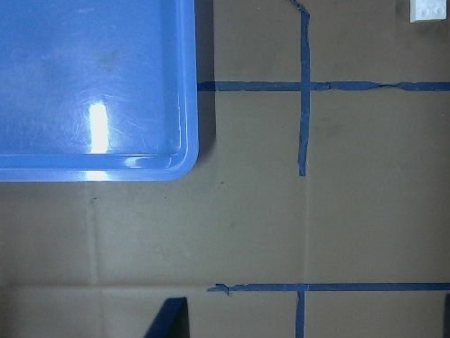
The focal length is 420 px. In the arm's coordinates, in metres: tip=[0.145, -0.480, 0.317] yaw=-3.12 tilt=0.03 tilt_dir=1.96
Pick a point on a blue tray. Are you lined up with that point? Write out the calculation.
Blue tray: at (95, 76)
Going straight down, the gripper lands at: (291, 171)
Error right in the picture ≈ -0.214 m
Error up in the picture ≈ 0.112 m
Picture right, in the arm's axes = (cos(yaw), sin(yaw)) = (cos(-3.12), sin(-3.12)) = (-1.000, -0.022)
Picture up, in the arm's axes = (-sin(yaw), cos(yaw)) = (0.022, -1.000)
Move = error right × picture right + error up × picture up = -0.214 × (-1.000, -0.022) + 0.112 × (0.022, -1.000) = (0.216, -0.107) m
Goal = tip + move = (0.145, -0.480) + (0.216, -0.107) = (0.361, -0.587) m
Length of the move = √(0.216² + (-0.107)²) = 0.241 m
Lined up (within 0.02 m)? 0.241 ≥ 0.02, so no
